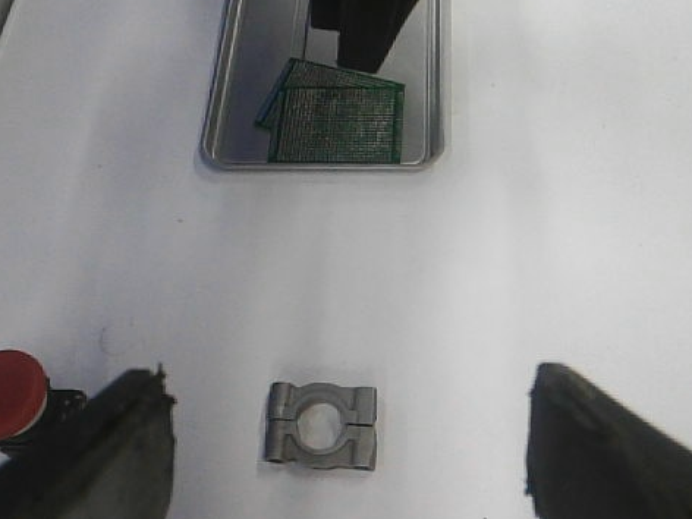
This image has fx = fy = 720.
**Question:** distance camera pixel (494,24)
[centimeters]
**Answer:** 47.1 centimeters

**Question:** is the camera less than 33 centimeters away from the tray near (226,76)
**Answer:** no

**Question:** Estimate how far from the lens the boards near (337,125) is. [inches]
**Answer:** 17.3 inches

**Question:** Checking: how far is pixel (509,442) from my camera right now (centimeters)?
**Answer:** 34.5 centimeters

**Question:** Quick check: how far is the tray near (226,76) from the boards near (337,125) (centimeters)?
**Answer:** 8.4 centimeters

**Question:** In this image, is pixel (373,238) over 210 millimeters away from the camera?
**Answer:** yes

